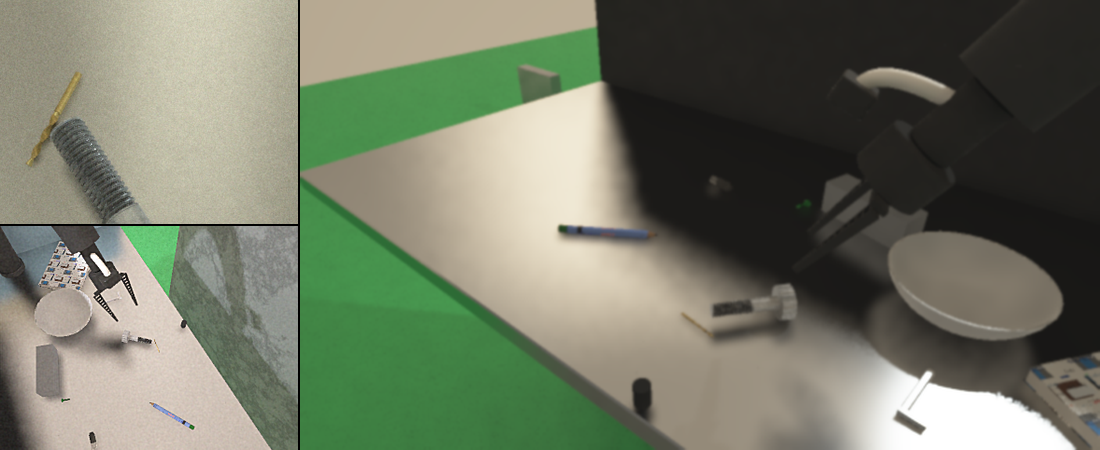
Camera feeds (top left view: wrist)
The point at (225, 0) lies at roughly 29 centimeters from the camera.
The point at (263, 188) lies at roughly 25 centimeters from the camera.
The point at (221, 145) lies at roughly 26 centimeters from the camera.
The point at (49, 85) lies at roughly 28 centimeters from the camera.
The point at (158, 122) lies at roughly 27 centimeters from the camera.
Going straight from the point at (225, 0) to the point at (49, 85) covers 9 centimeters.
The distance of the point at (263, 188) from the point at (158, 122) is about 5 centimeters.
